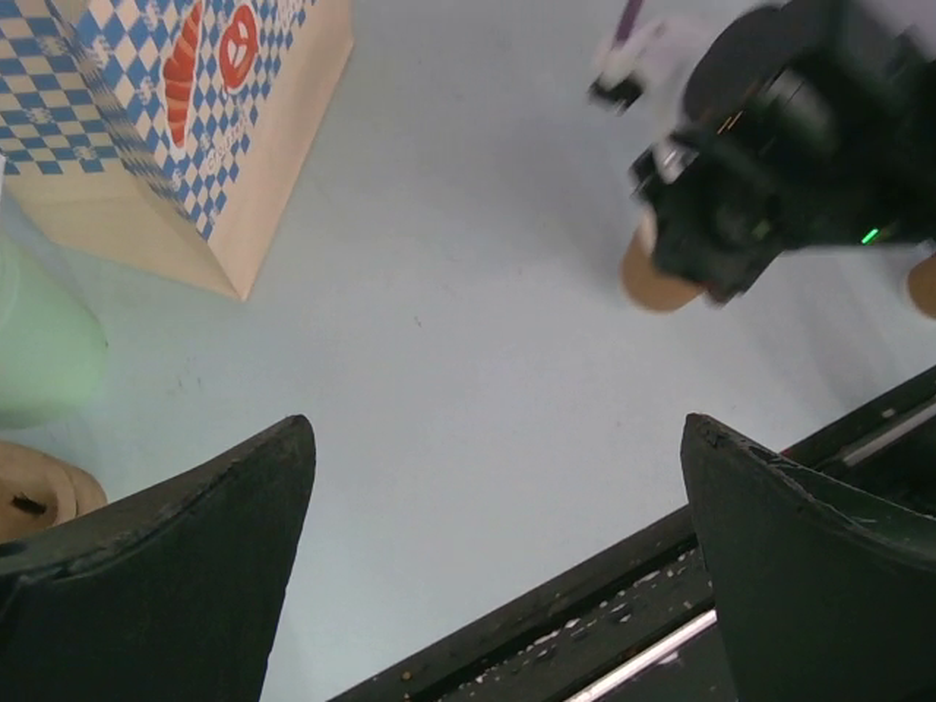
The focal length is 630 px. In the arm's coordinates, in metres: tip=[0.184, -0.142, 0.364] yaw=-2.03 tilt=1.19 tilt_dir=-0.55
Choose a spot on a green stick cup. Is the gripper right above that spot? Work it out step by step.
Green stick cup: pixel (5, 351)
Going straight down, the gripper lands at: (392, 509)
Gap right in the image ≈ -0.226 m
Gap up in the image ≈ 0.077 m
Image right, in the arm's axes = (cos(yaw), sin(yaw)) = (cos(-2.03), sin(-2.03)) = (-0.443, -0.896)
Image up, in the arm's axes = (-sin(yaw), cos(yaw)) = (0.896, -0.443)
Move = gap right × image right + gap up × image up = -0.226 × (-0.443, -0.896) + 0.077 × (0.896, -0.443) = (0.169, 0.168) m
Target = tip + move = (0.184, -0.142) + (0.169, 0.168) = (0.353, 0.026) m
Length of the move = √(0.169² + 0.168²) = 0.238 m
Lined up (within 0.02 m)? 0.238 ≥ 0.02, so no
